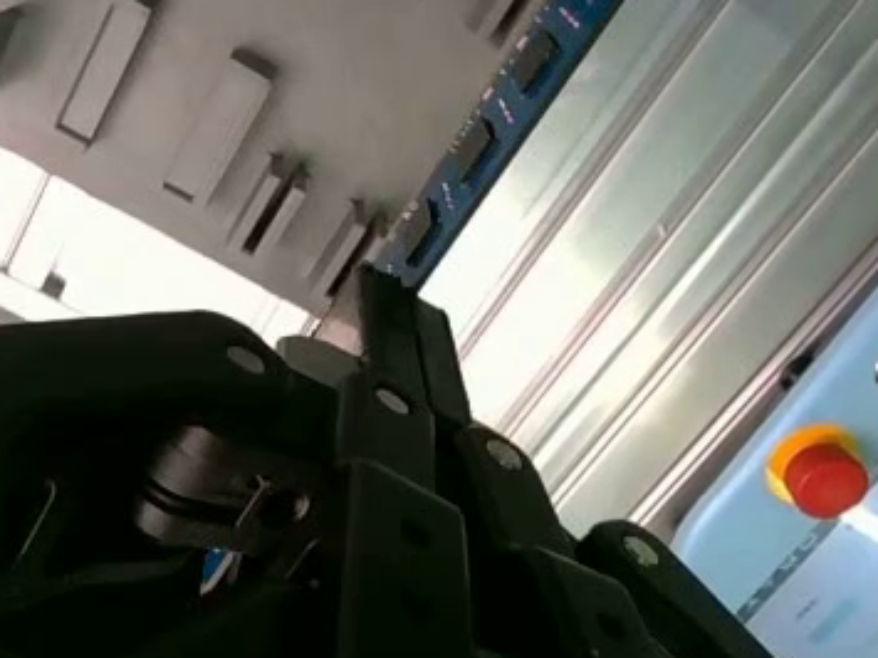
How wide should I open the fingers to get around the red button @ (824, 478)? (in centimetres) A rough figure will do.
Close to 3 cm.
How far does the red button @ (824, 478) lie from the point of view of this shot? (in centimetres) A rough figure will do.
38 cm or so.
